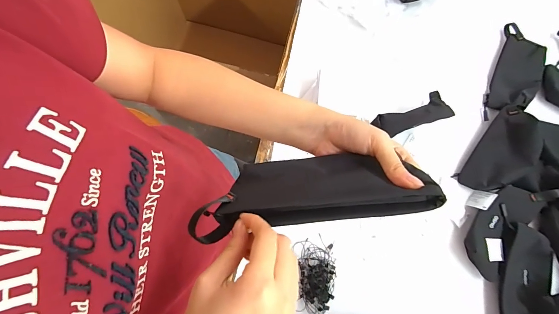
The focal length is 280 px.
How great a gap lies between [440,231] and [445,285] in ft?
0.324

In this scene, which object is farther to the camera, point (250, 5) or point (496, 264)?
point (250, 5)

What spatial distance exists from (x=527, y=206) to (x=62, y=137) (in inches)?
29.03

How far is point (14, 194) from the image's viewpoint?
0.539 feet

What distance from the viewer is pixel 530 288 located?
51.9 cm

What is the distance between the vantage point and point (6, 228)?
164 mm

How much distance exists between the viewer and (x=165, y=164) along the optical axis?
0.874 feet

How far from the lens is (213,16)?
4.340 ft

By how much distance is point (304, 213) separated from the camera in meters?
0.251

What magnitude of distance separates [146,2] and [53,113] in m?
1.338

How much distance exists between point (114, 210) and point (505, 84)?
79.3 cm

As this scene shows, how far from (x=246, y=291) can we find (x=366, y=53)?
23.95 inches

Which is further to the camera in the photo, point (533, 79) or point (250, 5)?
point (250, 5)

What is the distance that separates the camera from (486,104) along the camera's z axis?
62.7cm

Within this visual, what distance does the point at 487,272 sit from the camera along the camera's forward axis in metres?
0.521

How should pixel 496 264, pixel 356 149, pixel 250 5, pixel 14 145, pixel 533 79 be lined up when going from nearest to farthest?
pixel 14 145 → pixel 356 149 → pixel 496 264 → pixel 533 79 → pixel 250 5

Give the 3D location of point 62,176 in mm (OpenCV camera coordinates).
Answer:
(-138, 13, 180)

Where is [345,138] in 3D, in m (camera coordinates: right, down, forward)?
(0.067, -0.019, 0.285)

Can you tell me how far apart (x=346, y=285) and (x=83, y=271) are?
456mm

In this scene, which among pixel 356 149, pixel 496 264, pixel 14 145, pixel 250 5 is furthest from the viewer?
pixel 250 5

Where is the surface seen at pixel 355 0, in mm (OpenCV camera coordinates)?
(178, -366, 658)

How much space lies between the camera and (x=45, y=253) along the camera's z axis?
0.177m

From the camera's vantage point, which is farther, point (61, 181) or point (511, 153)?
point (511, 153)
